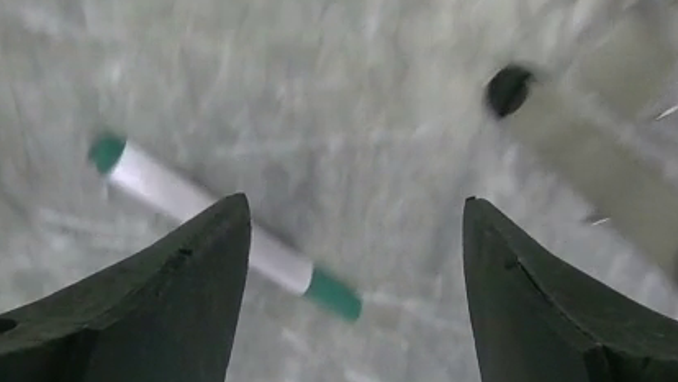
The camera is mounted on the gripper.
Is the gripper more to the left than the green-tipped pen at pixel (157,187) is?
No
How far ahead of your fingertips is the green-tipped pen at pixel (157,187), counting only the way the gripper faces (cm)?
3.7 cm
